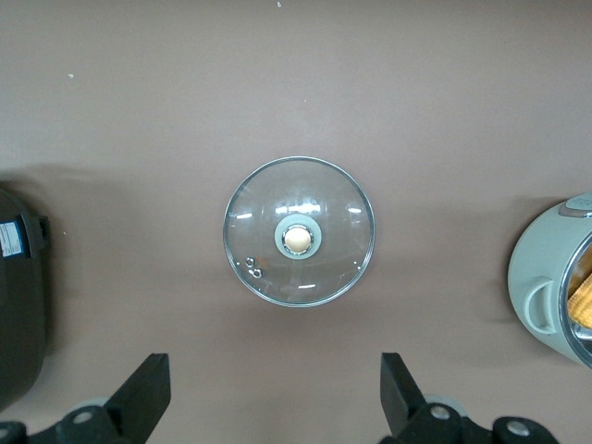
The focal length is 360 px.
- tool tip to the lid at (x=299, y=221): 37.4 centimetres
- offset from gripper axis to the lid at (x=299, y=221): right: 1.0 centimetres / up: 3.6 centimetres
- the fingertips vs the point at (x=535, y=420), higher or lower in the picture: higher
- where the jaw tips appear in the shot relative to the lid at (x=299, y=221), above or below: below
